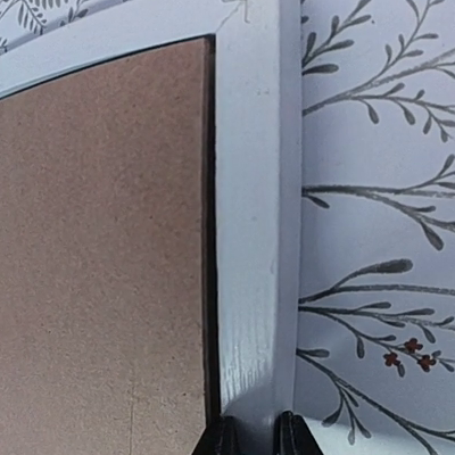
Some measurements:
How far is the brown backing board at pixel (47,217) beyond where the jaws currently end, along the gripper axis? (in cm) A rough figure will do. 5 centimetres
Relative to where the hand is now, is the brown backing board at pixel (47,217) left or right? left
